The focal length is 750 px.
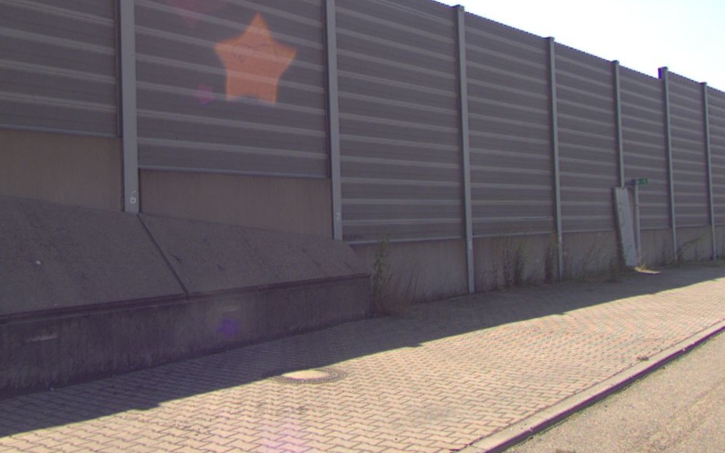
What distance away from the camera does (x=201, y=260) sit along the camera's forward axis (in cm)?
858

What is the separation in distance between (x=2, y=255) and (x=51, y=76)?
227cm

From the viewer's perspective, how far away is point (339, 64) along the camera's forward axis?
474 inches

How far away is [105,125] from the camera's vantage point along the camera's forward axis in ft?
27.3

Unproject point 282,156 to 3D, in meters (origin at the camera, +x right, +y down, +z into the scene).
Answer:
(-1.17, -0.98, 10.85)

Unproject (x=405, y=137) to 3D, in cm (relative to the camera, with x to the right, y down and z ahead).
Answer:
(71, -150, 1343)

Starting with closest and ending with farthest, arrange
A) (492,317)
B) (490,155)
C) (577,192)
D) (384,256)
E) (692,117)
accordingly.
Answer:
1. (492,317)
2. (384,256)
3. (490,155)
4. (577,192)
5. (692,117)

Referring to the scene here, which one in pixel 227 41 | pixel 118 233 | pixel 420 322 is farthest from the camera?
pixel 420 322

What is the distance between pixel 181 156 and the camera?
9271mm

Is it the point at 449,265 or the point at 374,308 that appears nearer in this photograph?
the point at 374,308

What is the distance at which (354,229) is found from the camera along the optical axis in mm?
12225

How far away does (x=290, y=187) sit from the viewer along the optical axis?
10844 millimetres

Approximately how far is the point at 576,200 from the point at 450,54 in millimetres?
6017

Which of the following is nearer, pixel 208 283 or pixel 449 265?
pixel 208 283

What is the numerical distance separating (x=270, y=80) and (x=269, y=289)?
3.12m

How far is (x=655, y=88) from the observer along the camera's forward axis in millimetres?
23834

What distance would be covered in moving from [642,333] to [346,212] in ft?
14.4

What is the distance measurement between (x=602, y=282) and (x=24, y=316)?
13.5m

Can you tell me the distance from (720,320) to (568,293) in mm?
3564

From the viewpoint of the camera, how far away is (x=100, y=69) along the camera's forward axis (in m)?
8.29

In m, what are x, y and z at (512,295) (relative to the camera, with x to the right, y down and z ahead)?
(2.60, 1.18, 14.36)

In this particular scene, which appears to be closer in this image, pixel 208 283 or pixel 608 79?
pixel 208 283

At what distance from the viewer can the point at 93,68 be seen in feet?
26.9
